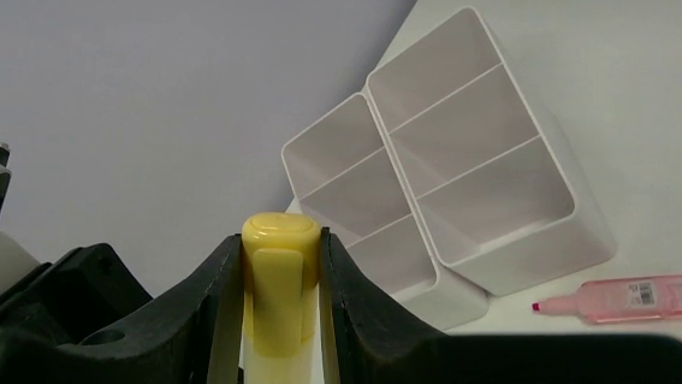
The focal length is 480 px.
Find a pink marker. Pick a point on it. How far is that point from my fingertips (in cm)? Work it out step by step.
Where the fingertips would meet: at (282, 248), depth: about 14.9 cm
Pink marker: at (638, 297), depth: about 27.6 cm
Forward = object depth - fingertip depth = 27.6 - 14.9 = 12.7 cm
Right of the fingertips: about 20.4 cm
Down from the fingertips: about 4.6 cm
Total distance = sqrt(forward^2 + right^2 + down^2) = sqrt(12.7^2 + 20.4^2 + 4.6^2) = 24.5 cm
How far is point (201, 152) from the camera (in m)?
0.565
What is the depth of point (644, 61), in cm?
35.2
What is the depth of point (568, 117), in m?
0.378
